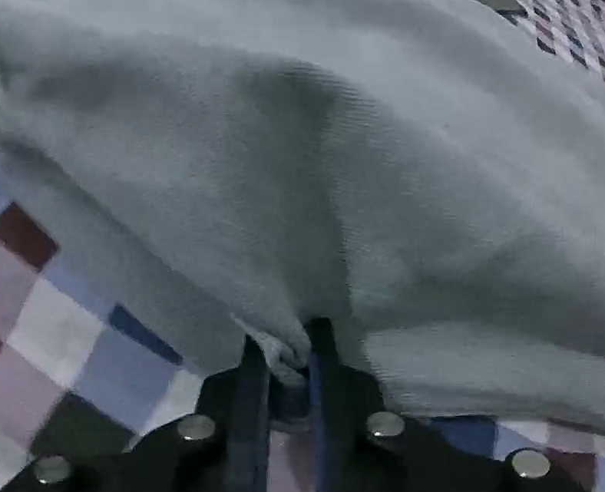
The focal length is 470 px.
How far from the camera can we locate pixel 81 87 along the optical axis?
0.127m

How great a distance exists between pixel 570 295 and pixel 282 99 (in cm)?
10.6

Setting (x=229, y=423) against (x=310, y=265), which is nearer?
(x=229, y=423)

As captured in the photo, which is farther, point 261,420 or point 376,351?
point 376,351

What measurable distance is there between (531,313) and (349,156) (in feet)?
0.247

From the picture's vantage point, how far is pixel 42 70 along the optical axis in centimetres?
12.7

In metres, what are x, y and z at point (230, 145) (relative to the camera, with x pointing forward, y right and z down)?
(0.124, -0.019, -0.027)

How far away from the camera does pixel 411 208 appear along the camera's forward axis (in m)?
0.128

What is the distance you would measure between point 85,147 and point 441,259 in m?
0.110

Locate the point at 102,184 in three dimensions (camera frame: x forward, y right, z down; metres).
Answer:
(0.128, -0.058, -0.017)

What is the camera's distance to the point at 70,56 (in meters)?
0.125

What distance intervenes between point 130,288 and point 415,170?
8.8cm

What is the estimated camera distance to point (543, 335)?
13.8 cm

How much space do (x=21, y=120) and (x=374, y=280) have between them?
0.405 feet

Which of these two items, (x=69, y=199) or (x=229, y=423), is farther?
(x=69, y=199)

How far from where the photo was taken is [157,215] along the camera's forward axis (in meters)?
0.125

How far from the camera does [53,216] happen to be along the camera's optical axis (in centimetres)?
13.4

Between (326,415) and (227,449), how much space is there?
0.020 m

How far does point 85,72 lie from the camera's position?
0.126 metres

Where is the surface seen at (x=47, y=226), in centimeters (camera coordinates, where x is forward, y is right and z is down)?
(13.4, -8.0, -0.5)

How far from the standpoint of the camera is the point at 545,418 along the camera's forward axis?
147 mm
